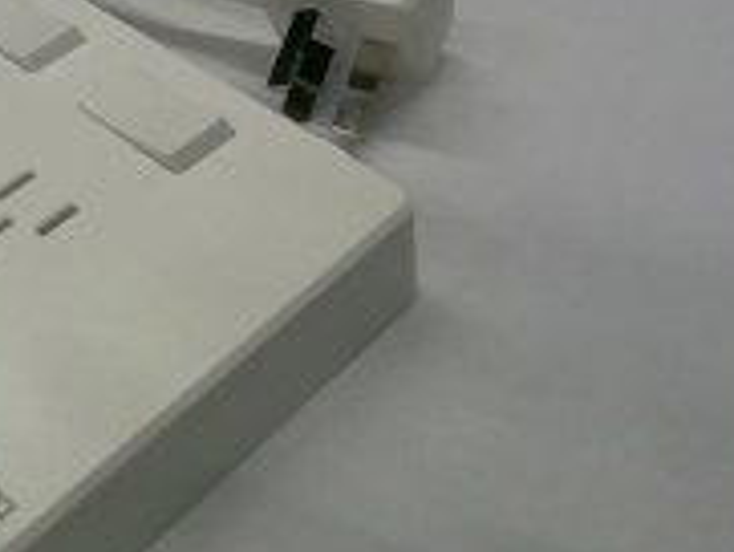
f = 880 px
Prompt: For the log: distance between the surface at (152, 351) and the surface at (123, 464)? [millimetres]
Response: 18 mm

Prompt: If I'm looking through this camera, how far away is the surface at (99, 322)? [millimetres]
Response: 130 mm

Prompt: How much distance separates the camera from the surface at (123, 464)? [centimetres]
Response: 11.7 cm

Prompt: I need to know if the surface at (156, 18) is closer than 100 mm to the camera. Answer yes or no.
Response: no

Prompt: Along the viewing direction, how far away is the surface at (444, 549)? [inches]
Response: 5.2 in

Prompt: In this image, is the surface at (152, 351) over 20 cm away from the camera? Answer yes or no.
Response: no

